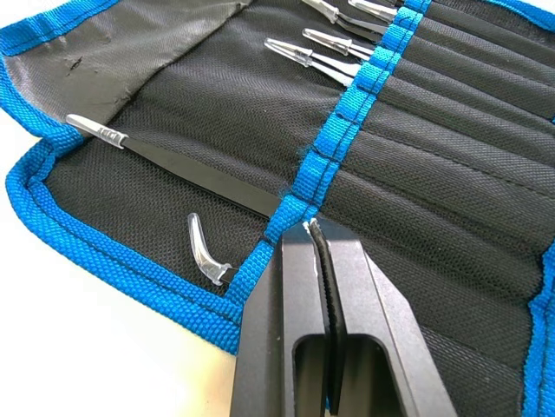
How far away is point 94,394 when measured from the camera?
83 millimetres

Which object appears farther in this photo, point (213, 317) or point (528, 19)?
point (528, 19)

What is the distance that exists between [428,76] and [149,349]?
0.488 ft

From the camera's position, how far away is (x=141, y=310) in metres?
0.090

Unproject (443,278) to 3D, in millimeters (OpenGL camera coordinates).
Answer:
(50, -22, -102)

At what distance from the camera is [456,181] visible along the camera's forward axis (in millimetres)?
113

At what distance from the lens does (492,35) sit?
0.167 meters

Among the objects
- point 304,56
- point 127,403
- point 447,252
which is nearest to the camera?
point 127,403

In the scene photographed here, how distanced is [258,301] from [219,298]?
3.1cm

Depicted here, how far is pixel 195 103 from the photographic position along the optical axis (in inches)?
5.07

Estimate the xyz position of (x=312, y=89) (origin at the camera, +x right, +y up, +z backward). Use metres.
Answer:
(0.014, 0.047, -0.138)

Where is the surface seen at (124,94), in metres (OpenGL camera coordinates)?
(-0.057, 0.041, -0.126)

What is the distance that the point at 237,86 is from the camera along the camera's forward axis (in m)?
0.135

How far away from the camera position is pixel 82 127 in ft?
0.382

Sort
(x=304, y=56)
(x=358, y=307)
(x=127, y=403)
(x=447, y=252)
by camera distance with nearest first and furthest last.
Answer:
(x=358, y=307), (x=127, y=403), (x=447, y=252), (x=304, y=56)

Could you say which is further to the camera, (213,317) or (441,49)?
(441,49)

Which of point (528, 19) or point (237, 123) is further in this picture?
point (528, 19)

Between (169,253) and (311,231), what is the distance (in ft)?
0.149

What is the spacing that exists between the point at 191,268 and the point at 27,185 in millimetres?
61

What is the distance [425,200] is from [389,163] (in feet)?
0.055

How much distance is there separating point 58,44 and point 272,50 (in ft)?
0.283

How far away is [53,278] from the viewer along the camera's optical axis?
0.304 feet

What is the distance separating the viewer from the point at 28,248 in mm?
95
